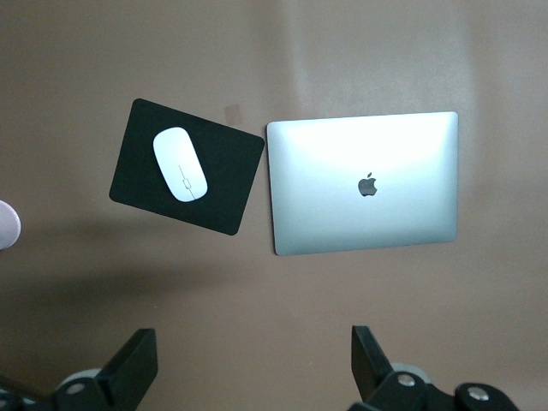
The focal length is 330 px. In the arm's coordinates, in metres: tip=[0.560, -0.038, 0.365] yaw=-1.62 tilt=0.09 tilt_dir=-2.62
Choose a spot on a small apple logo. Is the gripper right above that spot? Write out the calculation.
Small apple logo: at (366, 186)
Going straight down, the gripper lands at: (259, 211)
Error right in the image ~ 0.169 m
Error up in the image ~ 0.036 m
Image right, in the arm's axes = (cos(yaw), sin(yaw)) = (cos(-1.62), sin(-1.62)) = (-0.049, -0.999)
Image up, in the arm's axes = (-sin(yaw), cos(yaw)) = (0.999, -0.049)
Move = error right * image right + error up * image up = 0.169 * (-0.049, -0.999) + 0.036 * (0.999, -0.049) = (0.028, -0.171) m
New position = tip + move = (0.560, -0.038) + (0.028, -0.171) = (0.588, -0.209) m
Length of the move = sqrt(0.028**2 + (-0.171)**2) = 0.173 m
Lined up (within 0.02 m)? 0.173 >= 0.02, so no
